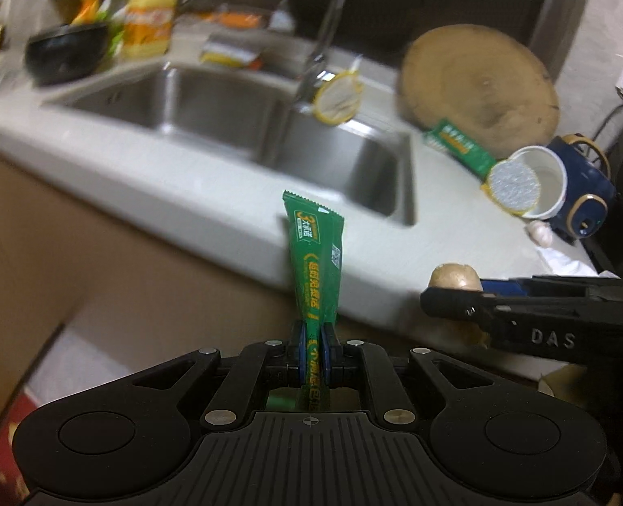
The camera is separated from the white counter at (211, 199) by 260 millimeters.
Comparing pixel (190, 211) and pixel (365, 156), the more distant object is pixel (365, 156).
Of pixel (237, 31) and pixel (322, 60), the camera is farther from pixel (237, 31).
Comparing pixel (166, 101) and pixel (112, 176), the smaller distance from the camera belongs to pixel (112, 176).
